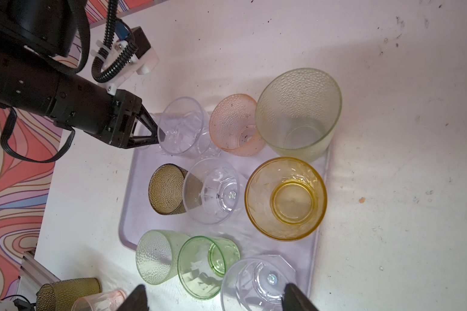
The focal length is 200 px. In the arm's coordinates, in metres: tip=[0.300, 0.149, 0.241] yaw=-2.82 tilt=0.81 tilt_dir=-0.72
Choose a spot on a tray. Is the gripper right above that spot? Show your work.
Tray: at (140, 219)
Going straight down, the gripper lands at: (283, 247)
Error right in the picture ≈ -0.287 m
Error up in the picture ≈ 0.045 m
Picture right, in the arm's axes = (cos(yaw), sin(yaw)) = (cos(-2.82), sin(-2.82)) = (-0.949, -0.316)
Picture up, in the arm's axes = (-sin(yaw), cos(yaw)) = (0.316, -0.949)
Move = error right × picture right + error up × picture up = -0.287 × (-0.949, -0.316) + 0.045 × (0.316, -0.949) = (0.287, 0.048) m
Goal = tip + move = (0.300, 0.149) + (0.287, 0.048) = (0.587, 0.197) m
Length of the move = √(0.287² + 0.048²) = 0.291 m
Lined up (within 0.02 m)? 0.291 ≥ 0.02, so no
